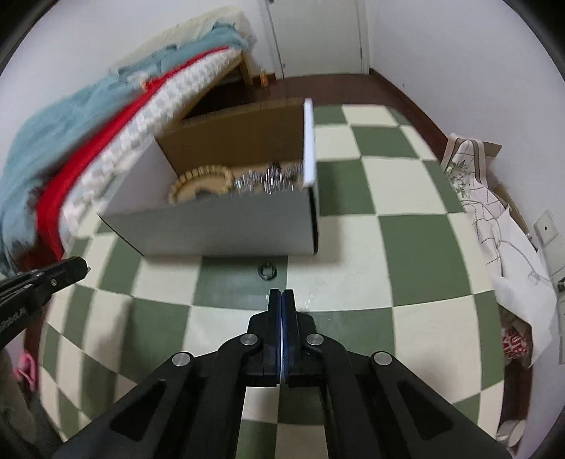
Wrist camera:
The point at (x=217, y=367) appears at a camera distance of 6.3 cm.
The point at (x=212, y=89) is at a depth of 186.8 cm.
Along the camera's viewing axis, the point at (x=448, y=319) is 11.6 cm out.
